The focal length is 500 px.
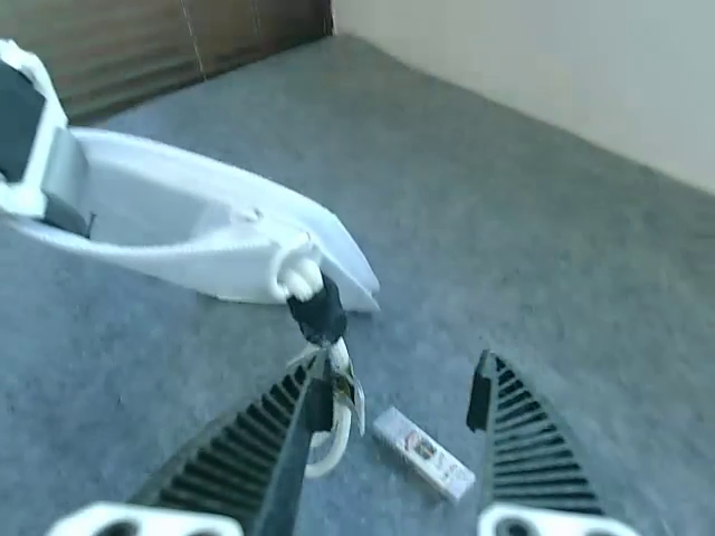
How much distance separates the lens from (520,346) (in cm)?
33.1

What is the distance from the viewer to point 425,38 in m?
0.571

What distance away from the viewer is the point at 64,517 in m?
0.271

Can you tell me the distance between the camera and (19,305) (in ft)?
1.249

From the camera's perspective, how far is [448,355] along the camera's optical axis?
32.9 centimetres

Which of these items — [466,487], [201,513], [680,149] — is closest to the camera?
[201,513]

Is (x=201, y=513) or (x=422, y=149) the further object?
(x=422, y=149)

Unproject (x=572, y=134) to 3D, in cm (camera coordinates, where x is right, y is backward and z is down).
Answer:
(19.8, -49.5, -13.1)

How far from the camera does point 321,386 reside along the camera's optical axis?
0.115 m

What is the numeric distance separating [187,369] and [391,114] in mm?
340

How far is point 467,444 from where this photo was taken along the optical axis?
0.287m

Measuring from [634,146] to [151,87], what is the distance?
0.517m

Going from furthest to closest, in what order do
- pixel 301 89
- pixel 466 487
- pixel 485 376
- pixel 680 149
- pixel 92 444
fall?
1. pixel 301 89
2. pixel 680 149
3. pixel 92 444
4. pixel 466 487
5. pixel 485 376

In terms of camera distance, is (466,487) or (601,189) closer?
(466,487)

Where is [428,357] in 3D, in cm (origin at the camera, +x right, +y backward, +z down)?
(3.8, -32.9, 5.8)

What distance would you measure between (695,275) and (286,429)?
1.217ft

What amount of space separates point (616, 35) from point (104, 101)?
51.9 centimetres

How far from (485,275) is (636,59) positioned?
0.222m

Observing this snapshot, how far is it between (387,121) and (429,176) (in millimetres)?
104

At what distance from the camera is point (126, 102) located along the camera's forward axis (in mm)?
578

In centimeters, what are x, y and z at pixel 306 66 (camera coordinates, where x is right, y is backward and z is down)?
(-7.9, -62.4, -25.0)

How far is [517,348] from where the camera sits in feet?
1.085

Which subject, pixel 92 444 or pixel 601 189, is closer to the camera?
pixel 92 444
